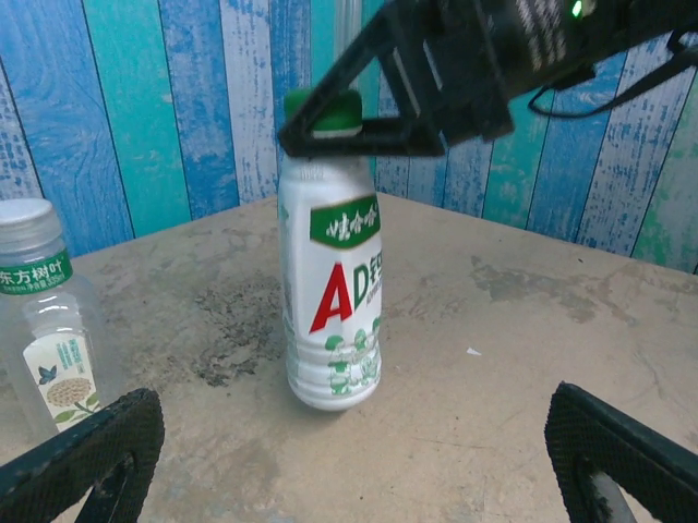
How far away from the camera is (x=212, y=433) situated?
0.997 ft

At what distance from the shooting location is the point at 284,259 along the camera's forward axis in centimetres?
24.8

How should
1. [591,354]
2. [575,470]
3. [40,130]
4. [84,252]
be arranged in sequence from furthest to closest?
[84,252] → [40,130] → [591,354] → [575,470]

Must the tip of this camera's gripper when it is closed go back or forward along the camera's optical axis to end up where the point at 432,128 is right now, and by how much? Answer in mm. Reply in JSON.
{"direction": "forward", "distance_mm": 87}

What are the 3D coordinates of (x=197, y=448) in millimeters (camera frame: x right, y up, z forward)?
(-105, -128, 291)

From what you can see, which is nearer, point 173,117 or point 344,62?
point 344,62

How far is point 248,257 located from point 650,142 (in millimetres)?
573

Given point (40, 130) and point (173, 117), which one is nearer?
point (40, 130)

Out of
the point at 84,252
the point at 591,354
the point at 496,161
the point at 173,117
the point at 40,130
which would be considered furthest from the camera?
the point at 496,161

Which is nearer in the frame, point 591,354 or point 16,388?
point 16,388

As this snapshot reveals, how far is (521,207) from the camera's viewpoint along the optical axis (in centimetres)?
72.7

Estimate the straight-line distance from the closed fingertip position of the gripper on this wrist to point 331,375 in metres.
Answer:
0.18

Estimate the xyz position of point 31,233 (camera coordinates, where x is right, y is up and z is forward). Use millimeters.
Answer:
(-180, 16, 237)

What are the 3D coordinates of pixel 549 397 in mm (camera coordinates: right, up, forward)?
(163, -111, 347)

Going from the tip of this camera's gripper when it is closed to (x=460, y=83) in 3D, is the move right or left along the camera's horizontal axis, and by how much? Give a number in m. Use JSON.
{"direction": "right", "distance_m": 0.043}

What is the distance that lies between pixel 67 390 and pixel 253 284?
0.779 feet

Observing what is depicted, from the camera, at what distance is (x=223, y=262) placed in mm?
542

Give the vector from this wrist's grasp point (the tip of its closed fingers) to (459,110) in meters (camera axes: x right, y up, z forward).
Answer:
(0.045, 0.097, 0.082)

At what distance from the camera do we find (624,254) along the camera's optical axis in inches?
25.79

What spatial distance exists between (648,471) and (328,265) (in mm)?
185

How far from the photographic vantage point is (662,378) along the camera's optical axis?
37.1 cm

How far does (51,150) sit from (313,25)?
19.28 inches

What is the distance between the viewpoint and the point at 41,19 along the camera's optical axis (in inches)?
18.16

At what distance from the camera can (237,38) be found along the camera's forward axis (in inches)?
25.72

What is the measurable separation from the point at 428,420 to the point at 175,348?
23.1 cm

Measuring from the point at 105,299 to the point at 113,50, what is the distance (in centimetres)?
31.3

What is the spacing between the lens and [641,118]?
0.58 meters
